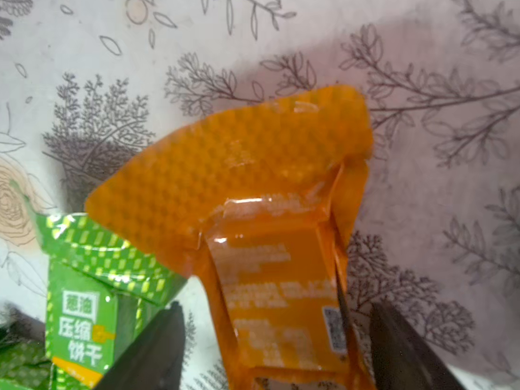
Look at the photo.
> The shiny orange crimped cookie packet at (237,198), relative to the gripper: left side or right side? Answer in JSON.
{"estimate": "left"}
